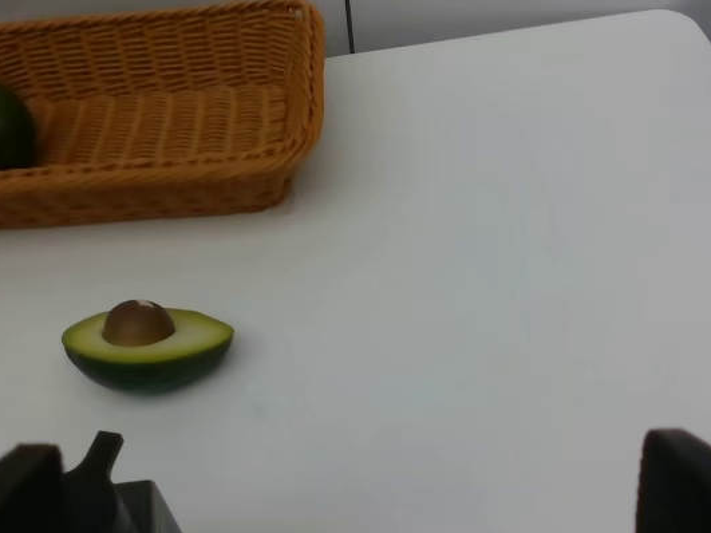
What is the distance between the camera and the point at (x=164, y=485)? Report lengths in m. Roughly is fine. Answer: 0.42 metres
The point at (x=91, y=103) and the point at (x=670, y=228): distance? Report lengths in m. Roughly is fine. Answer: 0.44 metres
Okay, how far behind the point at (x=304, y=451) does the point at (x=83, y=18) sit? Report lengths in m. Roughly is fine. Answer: 0.18 metres
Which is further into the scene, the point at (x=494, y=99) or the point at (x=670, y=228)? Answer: the point at (x=494, y=99)
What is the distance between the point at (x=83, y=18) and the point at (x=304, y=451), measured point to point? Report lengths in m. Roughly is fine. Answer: 0.38 metres
